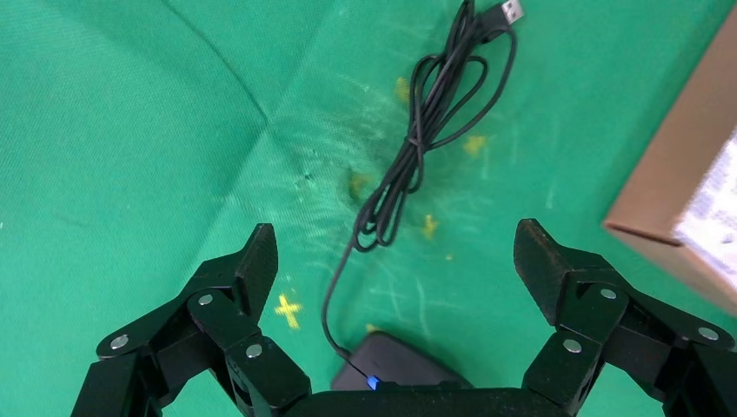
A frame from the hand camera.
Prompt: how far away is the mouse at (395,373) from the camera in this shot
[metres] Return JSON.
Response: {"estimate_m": 0.252}

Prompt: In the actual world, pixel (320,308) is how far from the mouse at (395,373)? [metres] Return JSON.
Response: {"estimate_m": 0.070}

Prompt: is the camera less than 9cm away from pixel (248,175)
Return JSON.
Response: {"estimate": false}

